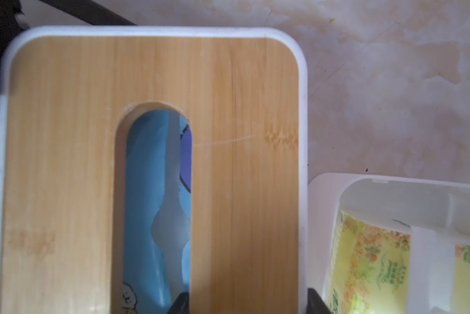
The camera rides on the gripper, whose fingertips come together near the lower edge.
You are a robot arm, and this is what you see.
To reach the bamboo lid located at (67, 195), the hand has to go left.
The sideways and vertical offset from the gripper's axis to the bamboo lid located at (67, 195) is 0.068 m left and 0.048 m up.
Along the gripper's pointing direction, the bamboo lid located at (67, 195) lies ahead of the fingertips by 0.008 m.
